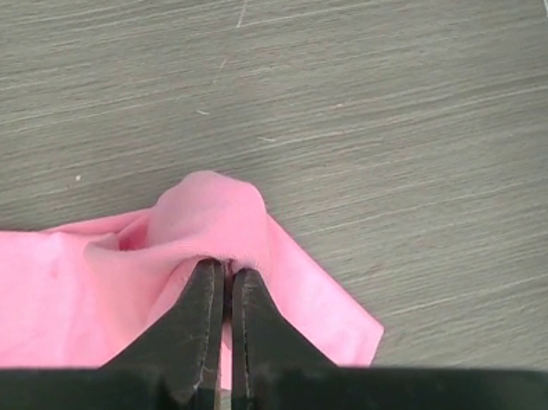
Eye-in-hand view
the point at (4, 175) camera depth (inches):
13.7
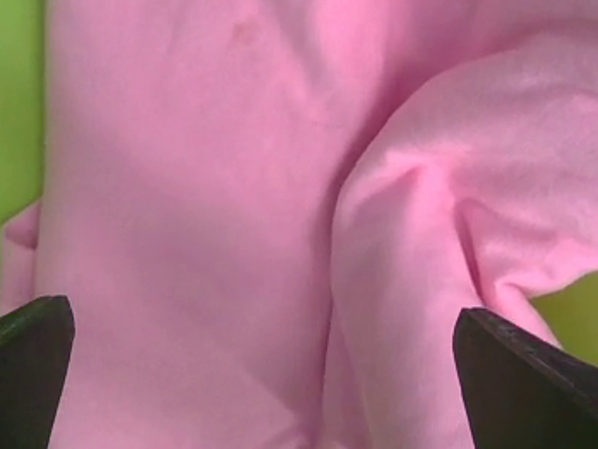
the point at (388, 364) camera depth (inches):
7.6
